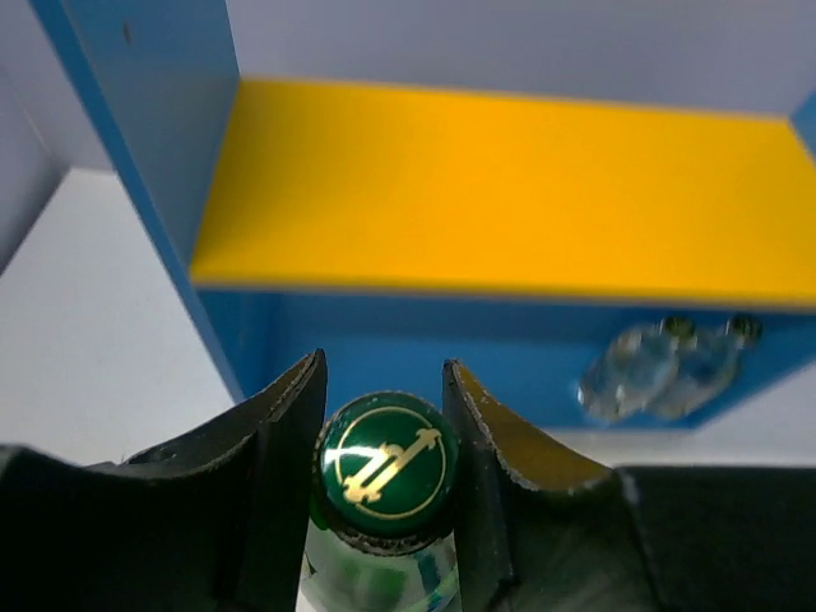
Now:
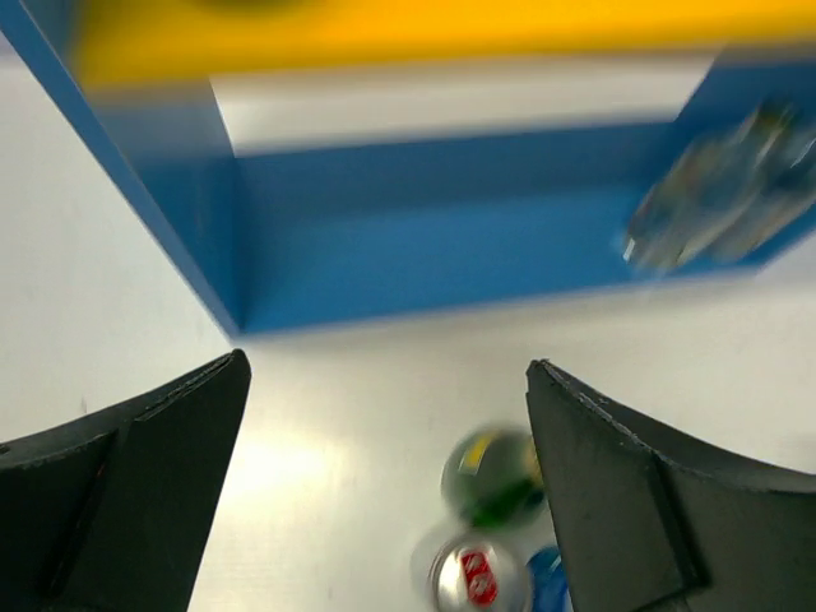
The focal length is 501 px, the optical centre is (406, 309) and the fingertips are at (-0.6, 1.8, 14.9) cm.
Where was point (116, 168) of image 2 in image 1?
[196, 312]
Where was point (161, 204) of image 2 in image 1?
[217, 336]
